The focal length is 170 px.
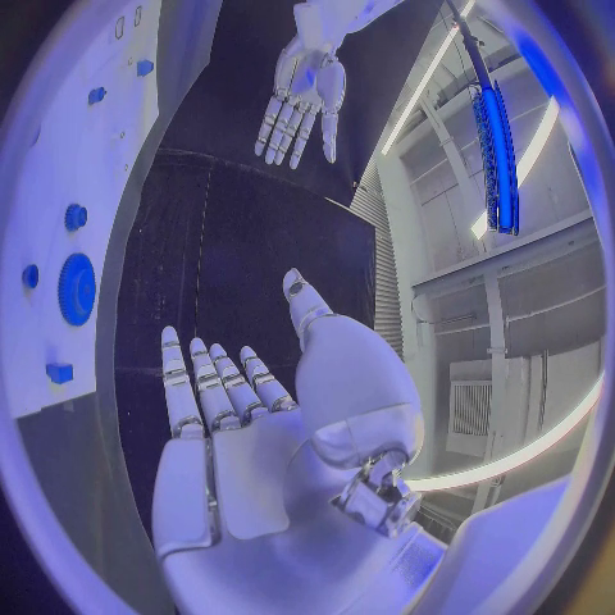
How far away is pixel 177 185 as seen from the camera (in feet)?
1.823

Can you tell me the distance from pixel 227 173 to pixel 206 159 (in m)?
0.120

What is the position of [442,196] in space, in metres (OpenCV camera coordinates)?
(2.036, -1.282, 1.826)

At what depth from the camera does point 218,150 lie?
619mm

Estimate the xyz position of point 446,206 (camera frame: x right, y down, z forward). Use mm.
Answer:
(2082, -1157, 1826)

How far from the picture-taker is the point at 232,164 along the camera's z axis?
2.171ft

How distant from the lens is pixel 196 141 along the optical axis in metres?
0.560

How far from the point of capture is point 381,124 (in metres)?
0.867

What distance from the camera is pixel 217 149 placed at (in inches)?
24.21

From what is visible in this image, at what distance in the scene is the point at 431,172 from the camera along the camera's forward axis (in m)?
1.826

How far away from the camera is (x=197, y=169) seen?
0.597 metres

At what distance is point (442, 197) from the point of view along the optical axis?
1829mm

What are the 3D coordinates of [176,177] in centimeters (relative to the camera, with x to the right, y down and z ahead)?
(-54.4, -44.8, 54.9)
